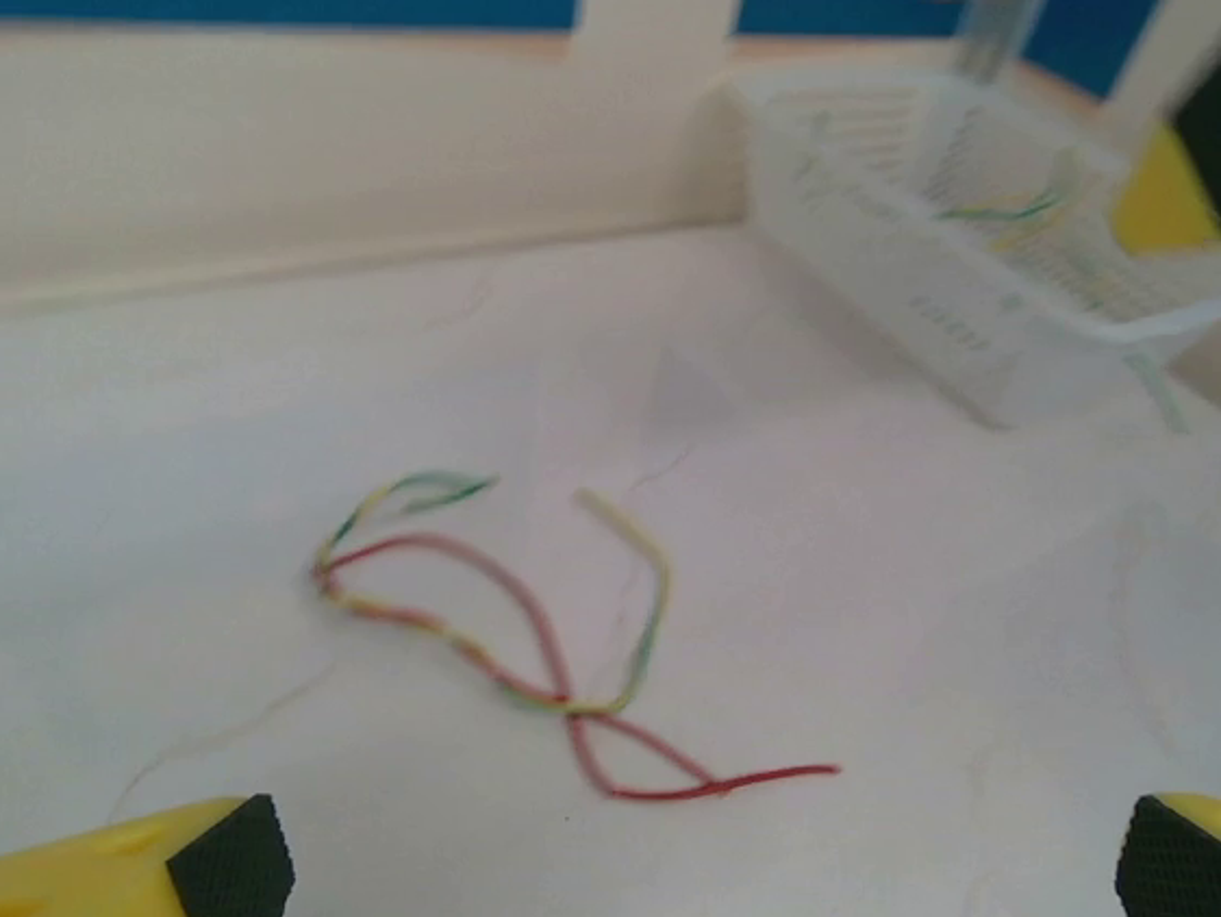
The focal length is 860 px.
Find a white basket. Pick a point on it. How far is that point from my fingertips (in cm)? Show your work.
Where the fingertips would meet: at (697, 838), depth ≈ 9.4 cm
White basket: at (896, 146), depth ≈ 73.6 cm
Forward = object depth - fingertip depth = 73.6 - 9.4 = 64.2 cm
Right of the fingertips ≈ 18.3 cm
Down from the fingertips ≈ -35.9 cm
Straight-line distance = √(forward² + right² + down²) = √(64.2² + 18.3² + (-35.9)²) = 75.8 cm
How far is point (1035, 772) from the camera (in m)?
0.367
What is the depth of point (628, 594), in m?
0.391
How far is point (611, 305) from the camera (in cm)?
55.8
